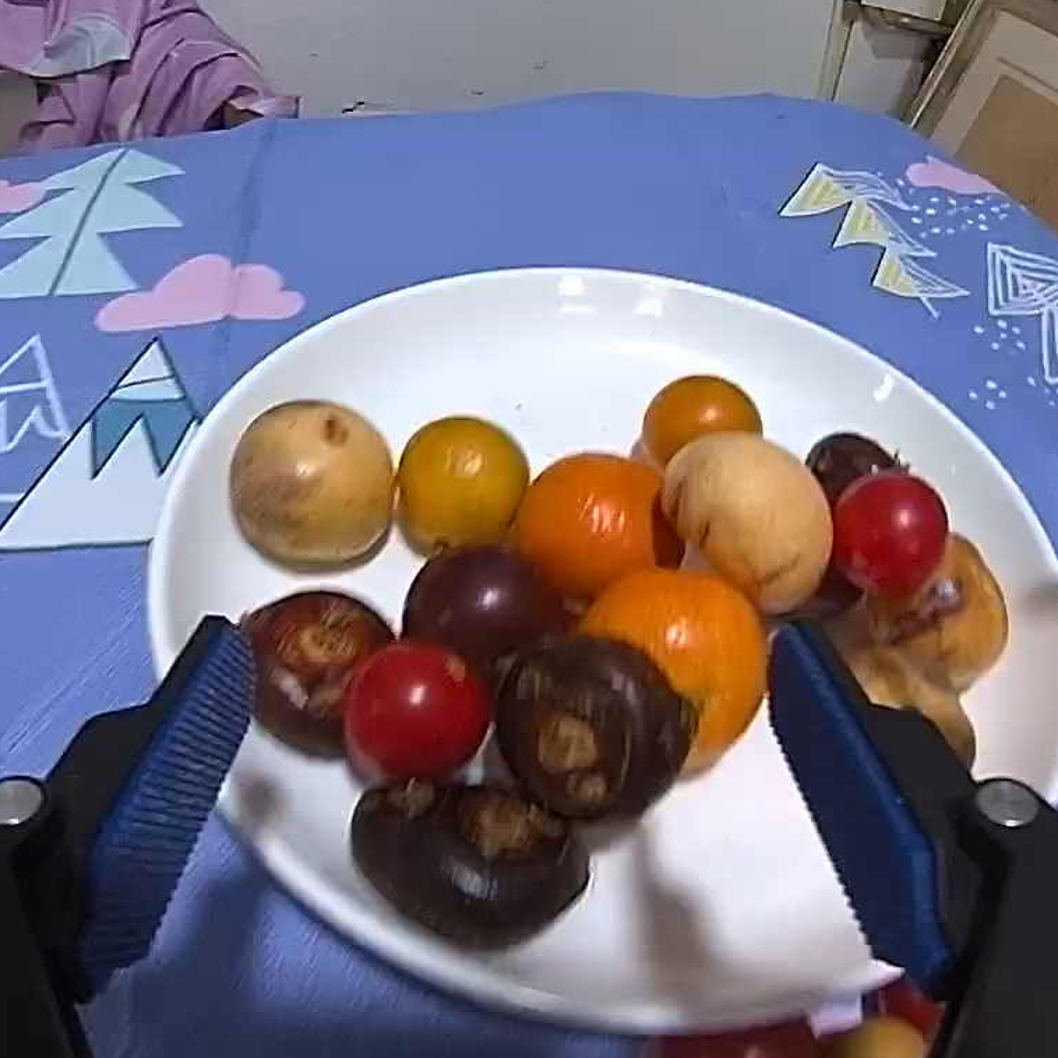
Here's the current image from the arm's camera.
Question: Tell me if the small red tomato at pixel x=416, y=712 would slide into a 5 centimetres opening without touching the sides.
Answer: yes

Question: What's the as-the-crow-flies distance from the orange fruit at pixel x=695, y=624 to the purple cloth at pixel x=120, y=50? Give it in cm. Just the number.
Answer: 91.3

